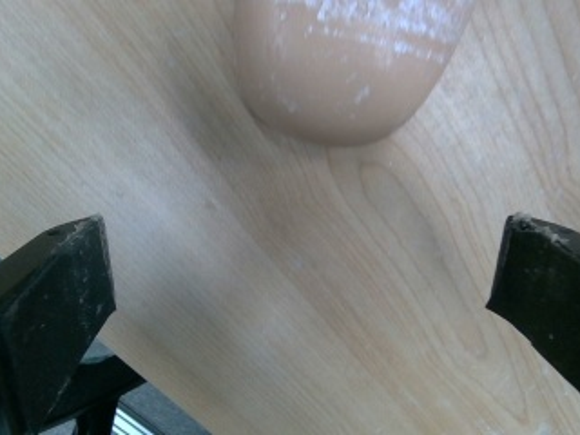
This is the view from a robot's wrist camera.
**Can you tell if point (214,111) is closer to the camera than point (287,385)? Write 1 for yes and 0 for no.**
1

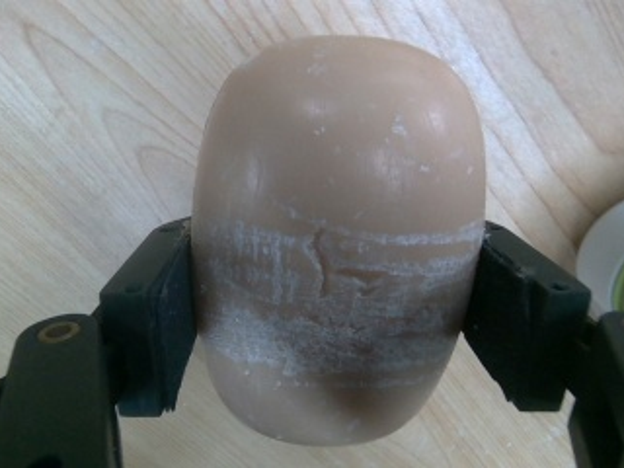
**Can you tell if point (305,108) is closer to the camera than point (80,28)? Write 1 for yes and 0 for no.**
1

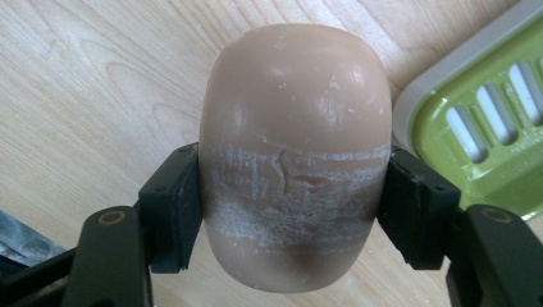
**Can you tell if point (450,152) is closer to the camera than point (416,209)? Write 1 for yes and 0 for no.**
0

